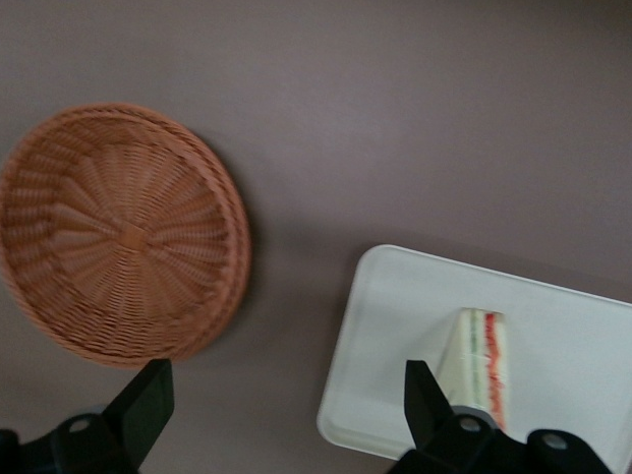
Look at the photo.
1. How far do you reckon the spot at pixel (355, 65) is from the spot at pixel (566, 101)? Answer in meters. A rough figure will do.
Around 0.23 m.
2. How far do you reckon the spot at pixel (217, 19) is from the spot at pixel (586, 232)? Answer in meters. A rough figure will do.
Around 0.48 m.
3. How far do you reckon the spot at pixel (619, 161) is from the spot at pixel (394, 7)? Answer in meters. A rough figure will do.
Around 0.30 m.
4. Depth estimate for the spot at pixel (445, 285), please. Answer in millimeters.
459 mm from the camera.
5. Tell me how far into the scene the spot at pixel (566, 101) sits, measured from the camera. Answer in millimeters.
Approximately 419 mm.
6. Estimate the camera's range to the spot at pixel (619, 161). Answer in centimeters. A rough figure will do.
42 cm.
